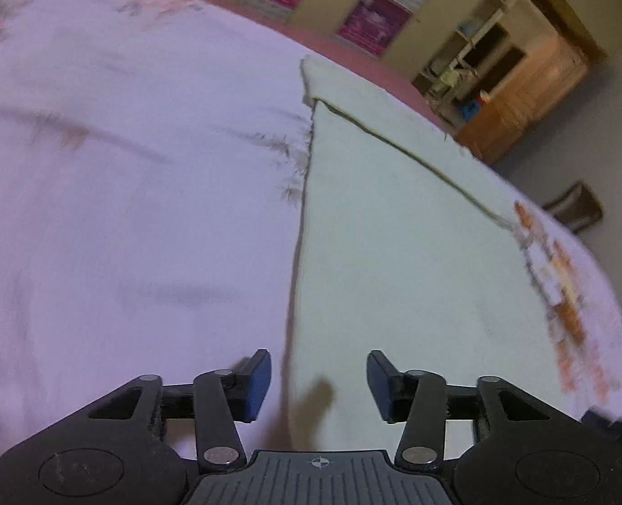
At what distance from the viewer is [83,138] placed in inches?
7.21

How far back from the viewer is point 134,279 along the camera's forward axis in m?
0.153

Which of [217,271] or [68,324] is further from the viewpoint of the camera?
[217,271]

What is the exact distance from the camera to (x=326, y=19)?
211.3 centimetres

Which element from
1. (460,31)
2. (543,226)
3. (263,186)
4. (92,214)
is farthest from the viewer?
(460,31)

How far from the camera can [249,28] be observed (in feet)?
1.453

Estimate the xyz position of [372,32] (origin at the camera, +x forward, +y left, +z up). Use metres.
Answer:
(2.204, -0.462, 1.741)

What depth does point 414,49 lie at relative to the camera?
230.4 centimetres

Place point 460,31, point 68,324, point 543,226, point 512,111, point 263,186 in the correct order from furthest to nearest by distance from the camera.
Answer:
point 512,111 > point 460,31 > point 543,226 > point 263,186 > point 68,324

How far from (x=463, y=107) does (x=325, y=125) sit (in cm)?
552.1

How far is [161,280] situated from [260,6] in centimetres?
263.6

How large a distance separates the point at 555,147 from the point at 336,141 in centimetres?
320.0

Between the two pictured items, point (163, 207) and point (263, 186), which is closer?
point (163, 207)

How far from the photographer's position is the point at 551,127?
2.486m

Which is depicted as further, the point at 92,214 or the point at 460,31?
the point at 460,31

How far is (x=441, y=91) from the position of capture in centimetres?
409.4

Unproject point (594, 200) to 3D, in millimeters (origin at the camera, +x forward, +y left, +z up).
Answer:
(1955, -2251, 469)

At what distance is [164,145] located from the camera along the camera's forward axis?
217mm

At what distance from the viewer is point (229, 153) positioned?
9.62 inches

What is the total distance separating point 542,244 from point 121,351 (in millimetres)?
557

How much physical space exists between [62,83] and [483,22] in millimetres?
3362

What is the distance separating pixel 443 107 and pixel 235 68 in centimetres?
491.3

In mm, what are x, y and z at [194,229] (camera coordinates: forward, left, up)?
(189, 68, 14)
